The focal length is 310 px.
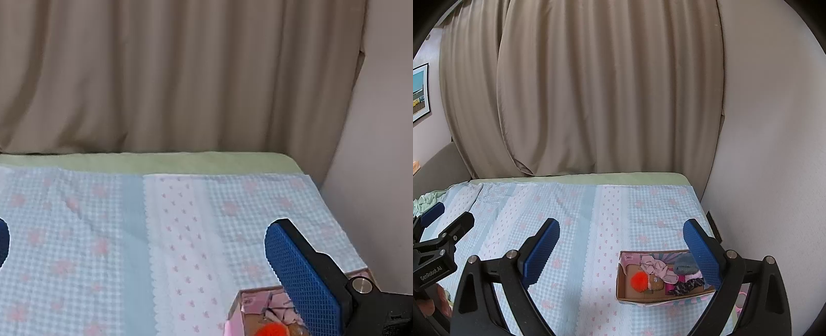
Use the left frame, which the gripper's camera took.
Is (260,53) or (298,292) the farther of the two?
(260,53)

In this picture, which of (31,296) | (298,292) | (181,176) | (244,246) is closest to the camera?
(298,292)

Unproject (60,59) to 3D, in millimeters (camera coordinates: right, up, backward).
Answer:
(-431, 327, -803)

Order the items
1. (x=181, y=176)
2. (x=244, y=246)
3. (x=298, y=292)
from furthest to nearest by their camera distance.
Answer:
(x=181, y=176), (x=244, y=246), (x=298, y=292)

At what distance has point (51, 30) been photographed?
74.8cm

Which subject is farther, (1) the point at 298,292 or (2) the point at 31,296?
(2) the point at 31,296

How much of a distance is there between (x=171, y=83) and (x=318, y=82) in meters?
0.517

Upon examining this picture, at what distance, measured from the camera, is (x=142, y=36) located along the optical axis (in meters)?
0.860

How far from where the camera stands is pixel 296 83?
3.380 ft

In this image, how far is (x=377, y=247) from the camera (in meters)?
0.875

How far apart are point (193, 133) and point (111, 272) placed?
0.595m

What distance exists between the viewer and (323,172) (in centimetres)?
116.7

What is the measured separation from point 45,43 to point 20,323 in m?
0.771

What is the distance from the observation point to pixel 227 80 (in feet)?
3.281

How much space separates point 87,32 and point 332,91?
83.7 centimetres

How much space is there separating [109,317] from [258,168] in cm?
69.8

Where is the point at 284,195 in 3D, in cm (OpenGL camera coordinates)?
(24.8, -8.8, -94.1)

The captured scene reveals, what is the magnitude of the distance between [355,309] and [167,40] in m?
0.916

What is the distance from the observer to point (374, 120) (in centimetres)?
88.5

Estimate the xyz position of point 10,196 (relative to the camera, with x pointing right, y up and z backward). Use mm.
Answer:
(-553, -97, -743)

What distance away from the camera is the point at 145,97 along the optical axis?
96.8cm

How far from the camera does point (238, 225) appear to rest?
821 mm

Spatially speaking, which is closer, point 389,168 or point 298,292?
point 298,292
